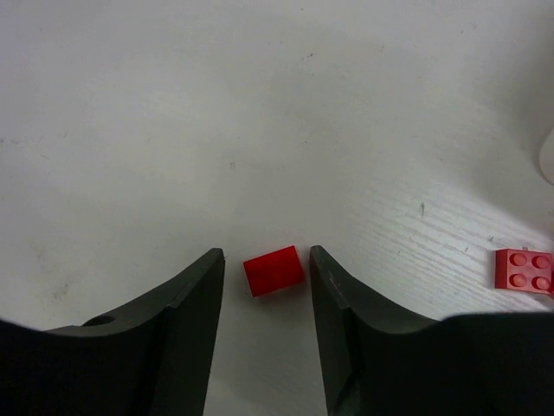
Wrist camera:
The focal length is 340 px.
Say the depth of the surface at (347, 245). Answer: About 150 mm from the camera.
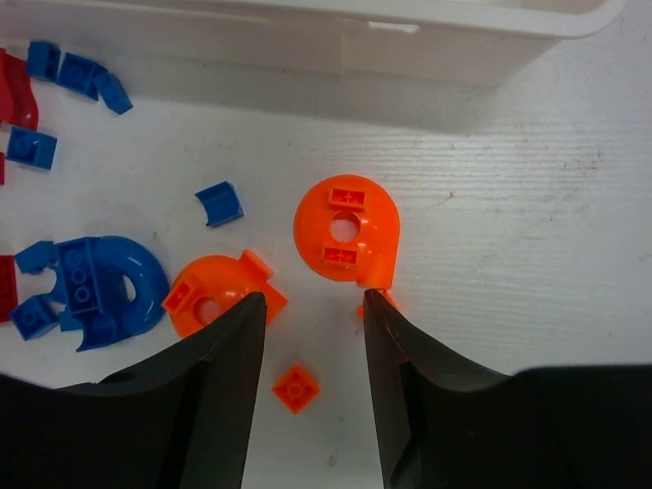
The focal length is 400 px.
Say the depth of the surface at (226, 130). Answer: About 185 mm from the camera.
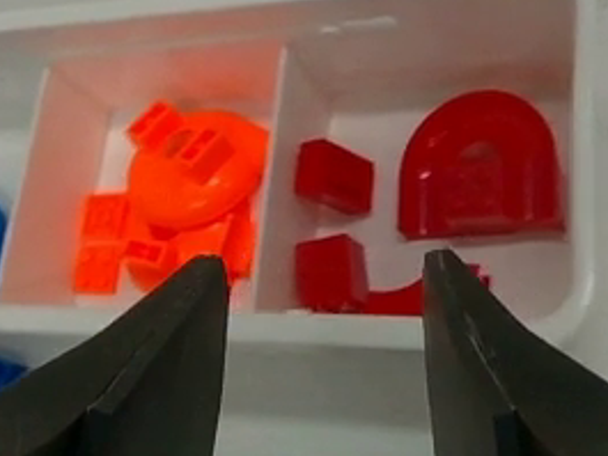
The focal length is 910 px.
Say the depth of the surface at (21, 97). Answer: About 329 mm from the camera.
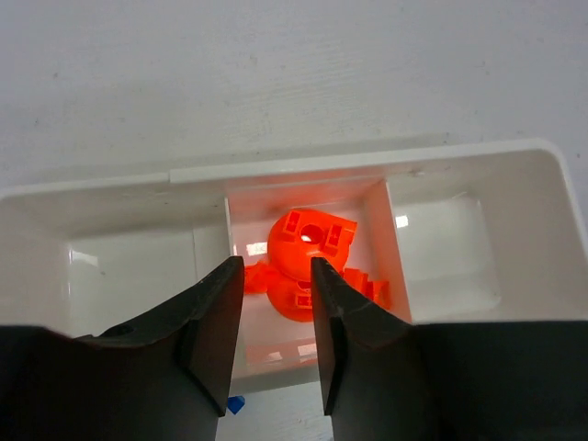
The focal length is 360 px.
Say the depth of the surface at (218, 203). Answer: About 196 mm from the camera.
